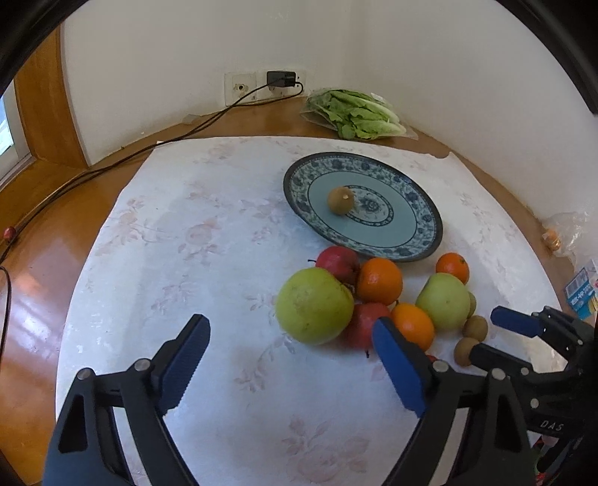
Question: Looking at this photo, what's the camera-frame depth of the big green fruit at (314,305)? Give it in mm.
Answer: 116 mm

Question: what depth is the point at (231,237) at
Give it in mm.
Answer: 192 mm

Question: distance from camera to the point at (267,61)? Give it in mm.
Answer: 421 mm

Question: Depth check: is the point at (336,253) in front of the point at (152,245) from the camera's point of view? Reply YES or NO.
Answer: YES

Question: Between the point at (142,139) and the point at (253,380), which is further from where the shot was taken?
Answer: the point at (142,139)

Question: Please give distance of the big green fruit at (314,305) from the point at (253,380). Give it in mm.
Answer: 60 mm

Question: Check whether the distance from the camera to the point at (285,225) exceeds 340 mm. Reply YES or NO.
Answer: NO

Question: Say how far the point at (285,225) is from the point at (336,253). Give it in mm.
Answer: 68 mm

